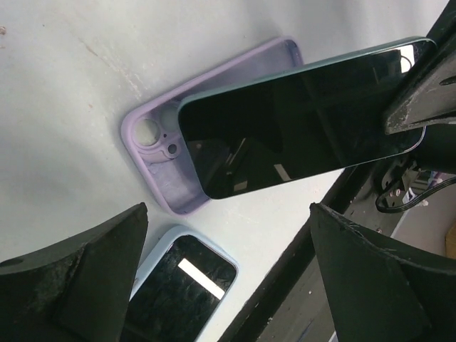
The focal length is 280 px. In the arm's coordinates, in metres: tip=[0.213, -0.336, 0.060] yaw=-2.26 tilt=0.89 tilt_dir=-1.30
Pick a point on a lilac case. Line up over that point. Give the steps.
Lilac case: pixel (164, 163)
Spot straight below the gripper: (187, 189)
Gap right in the picture ≈ -0.015 m
Gap up in the picture ≈ 0.019 m
Picture right, in the arm's axes = (cos(yaw), sin(yaw)) = (cos(-2.26), sin(-2.26)) = (-0.636, -0.772)
Picture up, in the arm's axes = (-sin(yaw), cos(yaw)) = (0.772, -0.636)
Move = gap right × picture right + gap up × picture up = -0.015 × (-0.636, -0.772) + 0.019 × (0.772, -0.636) = (0.024, -0.001) m
New position = tip + move = (0.213, -0.336) + (0.024, -0.001) = (0.237, -0.337) m
Length of the move = √(0.024² + (-0.001)²) = 0.024 m
Lined up before the move (within 0.02 m)? 0.024 ≥ 0.02, so no
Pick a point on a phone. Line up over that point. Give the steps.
Phone: pixel (308, 121)
Spot straight below the gripper: (187, 189)
Gap right in the picture ≈ 0.049 m
Gap up in the picture ≈ 0.044 m
Picture right, in the arm's axes = (cos(yaw), sin(yaw)) = (cos(-2.26), sin(-2.26)) = (-0.636, -0.772)
Picture up, in the arm's axes = (-sin(yaw), cos(yaw)) = (0.772, -0.636)
Move = gap right × picture right + gap up × picture up = 0.049 × (-0.636, -0.772) + 0.044 × (0.772, -0.636) = (0.003, -0.066) m
New position = tip + move = (0.213, -0.336) + (0.003, -0.066) = (0.216, -0.402) m
Length of the move = √(0.003² + (-0.066)²) = 0.066 m
Lined up before the move (within 0.02 m)? 0.066 ≥ 0.02, so no
